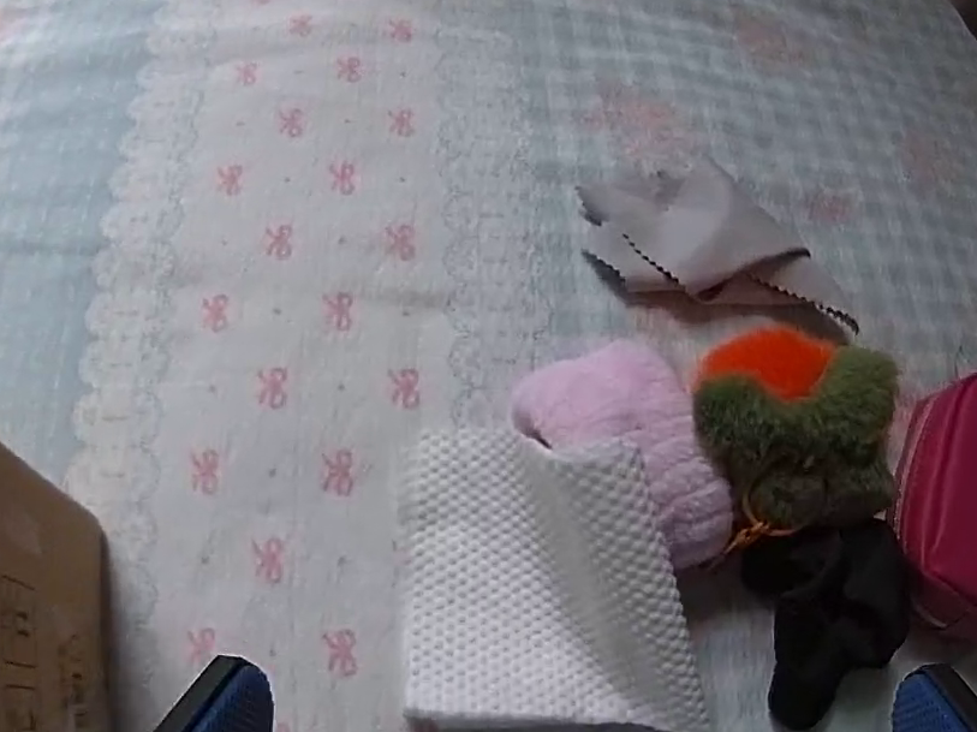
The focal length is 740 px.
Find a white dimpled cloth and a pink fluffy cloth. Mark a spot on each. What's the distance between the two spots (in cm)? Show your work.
White dimpled cloth: pixel (541, 595), depth ≈ 24.6 cm
Pink fluffy cloth: pixel (621, 390), depth ≈ 22.9 cm
Offset across the image ≈ 7.2 cm
Depth offset = 24.6 − 22.9 = 1.7 cm
Distance = √(offset across the image² + depth offset²) = √(7.2² + 1.7²) = 7.4 cm
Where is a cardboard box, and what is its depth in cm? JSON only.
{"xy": [41, 650], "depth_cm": 15.2}
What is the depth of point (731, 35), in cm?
35.6
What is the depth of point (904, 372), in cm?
31.1
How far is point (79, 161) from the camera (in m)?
0.248
